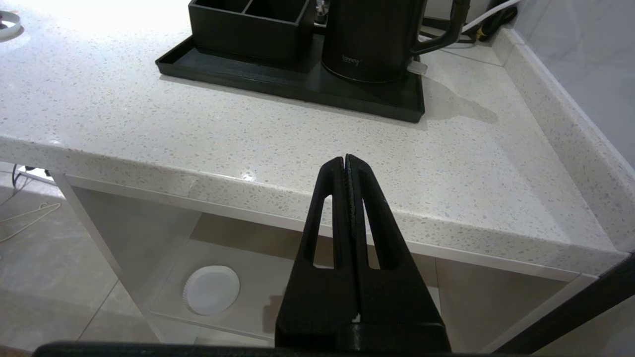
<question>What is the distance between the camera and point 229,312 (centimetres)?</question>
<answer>61.9</answer>
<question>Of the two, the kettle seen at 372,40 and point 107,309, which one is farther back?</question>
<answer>point 107,309</answer>
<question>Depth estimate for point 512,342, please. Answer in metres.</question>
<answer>0.432</answer>
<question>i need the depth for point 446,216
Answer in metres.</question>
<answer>0.295</answer>
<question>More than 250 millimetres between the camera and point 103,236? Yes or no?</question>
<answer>Yes.</answer>
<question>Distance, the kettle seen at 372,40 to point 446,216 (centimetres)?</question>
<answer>25.3</answer>
